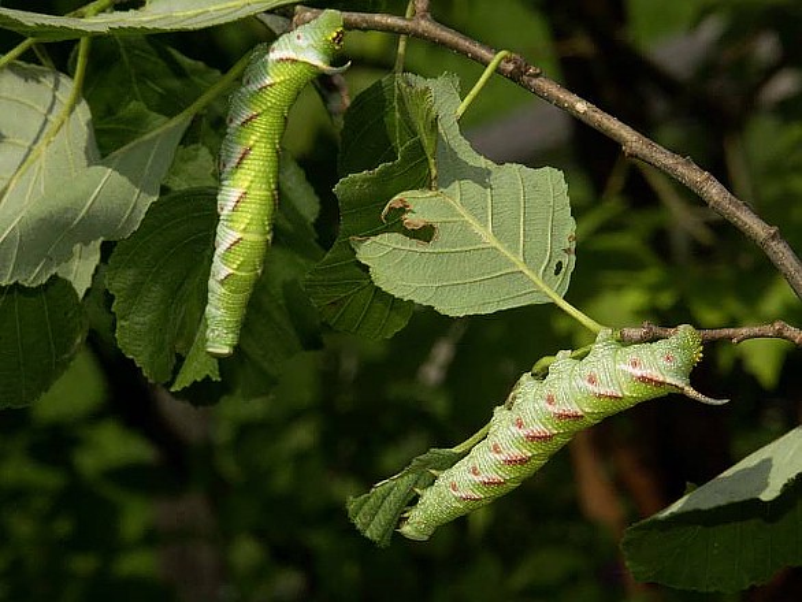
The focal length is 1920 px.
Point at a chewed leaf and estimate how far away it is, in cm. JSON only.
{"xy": [475, 231], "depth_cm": 32.6}
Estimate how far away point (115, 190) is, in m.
0.343
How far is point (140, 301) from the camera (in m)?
0.365
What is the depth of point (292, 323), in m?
0.402
